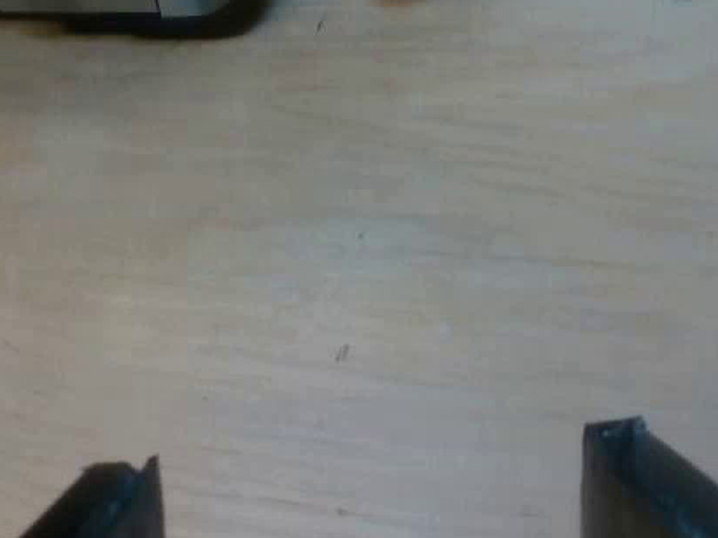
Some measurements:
| point column 645, row 58 depth (from camera) | 32.8 cm |
| point column 633, row 11 depth (from camera) | 33.6 cm |
| depth to point column 662, row 247 | 29.8 cm |
| point column 42, row 407/point column 6, row 128 farther from lens | point column 6, row 128 |
| measured distance point column 556, row 181 to point column 662, row 247 | 3.6 cm |
| estimated depth of point column 30, row 377 | 31.0 cm |
| estimated depth of point column 556, row 181 | 31.3 cm |
